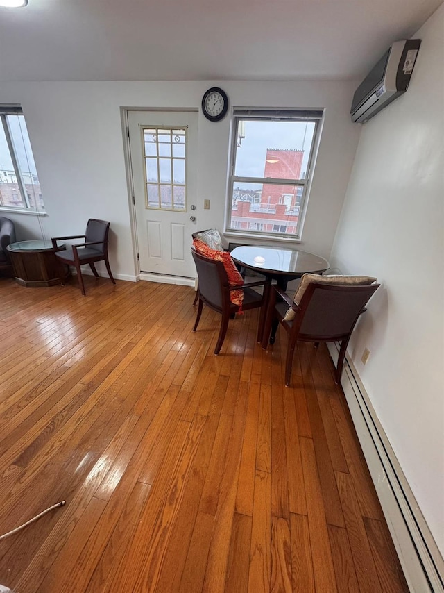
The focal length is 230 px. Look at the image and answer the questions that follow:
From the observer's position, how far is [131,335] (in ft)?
7.30

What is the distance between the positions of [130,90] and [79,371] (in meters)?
2.99

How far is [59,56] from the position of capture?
2.18 meters

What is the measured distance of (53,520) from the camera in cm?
99

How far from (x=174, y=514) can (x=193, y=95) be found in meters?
3.46

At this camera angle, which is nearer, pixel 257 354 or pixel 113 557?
pixel 113 557

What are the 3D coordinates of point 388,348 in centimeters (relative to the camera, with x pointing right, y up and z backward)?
(96, -30, -133)

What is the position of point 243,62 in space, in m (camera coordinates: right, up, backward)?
(0.19, 2.07, -2.05)

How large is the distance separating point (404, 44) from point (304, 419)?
245 centimetres

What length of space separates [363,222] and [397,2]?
123 cm

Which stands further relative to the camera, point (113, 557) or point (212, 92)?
point (212, 92)

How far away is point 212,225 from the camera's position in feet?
9.68

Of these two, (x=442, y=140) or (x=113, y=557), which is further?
(x=442, y=140)

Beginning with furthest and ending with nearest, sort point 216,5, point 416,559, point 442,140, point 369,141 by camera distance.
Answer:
1. point 369,141
2. point 216,5
3. point 442,140
4. point 416,559

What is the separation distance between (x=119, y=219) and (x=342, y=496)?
3491 millimetres

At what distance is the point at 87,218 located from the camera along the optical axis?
10.7ft

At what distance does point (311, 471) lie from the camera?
48.2 inches

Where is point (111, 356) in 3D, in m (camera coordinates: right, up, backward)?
(-0.93, -0.50, -1.94)

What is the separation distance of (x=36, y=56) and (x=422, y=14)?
314 centimetres

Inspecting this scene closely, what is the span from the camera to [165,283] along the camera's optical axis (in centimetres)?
346

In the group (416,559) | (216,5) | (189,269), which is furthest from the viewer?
(189,269)

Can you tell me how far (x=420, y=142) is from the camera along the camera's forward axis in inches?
51.3

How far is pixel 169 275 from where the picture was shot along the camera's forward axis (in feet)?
11.3
